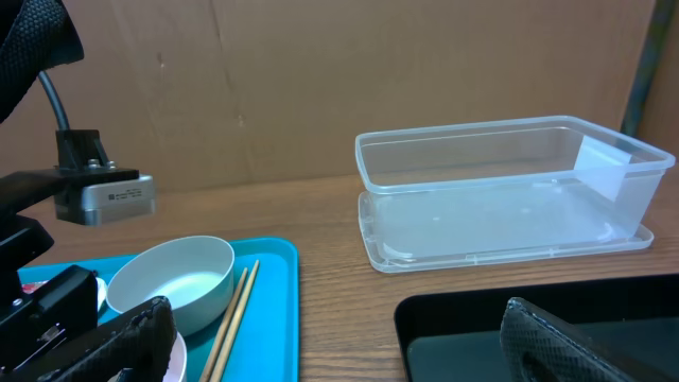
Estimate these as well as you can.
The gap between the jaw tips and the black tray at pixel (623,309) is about 33 cm.
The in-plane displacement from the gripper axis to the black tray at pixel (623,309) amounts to 25 cm to the right and 15 cm down.
